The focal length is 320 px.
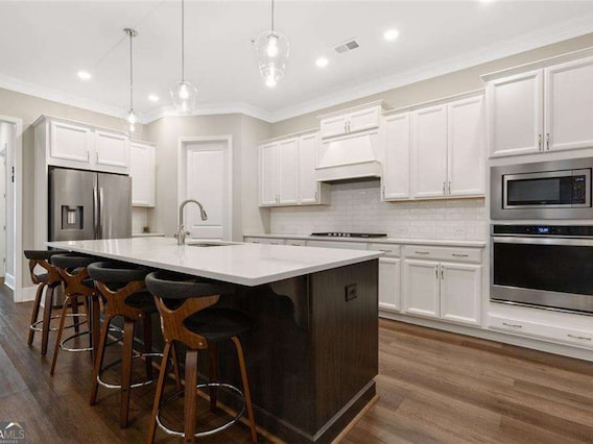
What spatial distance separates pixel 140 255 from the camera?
6.05ft

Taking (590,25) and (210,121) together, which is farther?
(210,121)

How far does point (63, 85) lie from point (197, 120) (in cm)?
182

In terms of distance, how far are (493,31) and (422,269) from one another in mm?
2459

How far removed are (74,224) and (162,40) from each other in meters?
2.62

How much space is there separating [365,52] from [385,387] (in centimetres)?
332

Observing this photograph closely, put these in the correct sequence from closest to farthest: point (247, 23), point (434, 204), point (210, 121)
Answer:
1. point (247, 23)
2. point (434, 204)
3. point (210, 121)

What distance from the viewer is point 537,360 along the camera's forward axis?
102 inches

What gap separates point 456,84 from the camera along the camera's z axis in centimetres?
365

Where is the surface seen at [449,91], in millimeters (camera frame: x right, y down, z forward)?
(1777, -1523, 3698)

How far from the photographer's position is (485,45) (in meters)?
3.36

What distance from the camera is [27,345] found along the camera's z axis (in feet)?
9.07

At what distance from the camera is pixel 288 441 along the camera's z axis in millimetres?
1560

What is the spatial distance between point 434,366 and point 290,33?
10.9ft

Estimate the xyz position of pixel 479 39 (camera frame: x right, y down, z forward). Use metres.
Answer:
(1.87, -1.87, 3.26)

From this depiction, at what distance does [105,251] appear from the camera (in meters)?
2.08

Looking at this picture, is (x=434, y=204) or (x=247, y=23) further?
(x=434, y=204)

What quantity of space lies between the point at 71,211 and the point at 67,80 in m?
1.75

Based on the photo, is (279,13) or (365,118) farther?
(365,118)

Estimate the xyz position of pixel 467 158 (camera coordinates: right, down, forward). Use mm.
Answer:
(1770, -655, 3301)

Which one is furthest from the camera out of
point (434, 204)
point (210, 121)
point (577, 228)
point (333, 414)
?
point (210, 121)

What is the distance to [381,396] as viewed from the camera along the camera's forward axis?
202cm

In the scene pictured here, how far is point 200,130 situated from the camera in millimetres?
5149
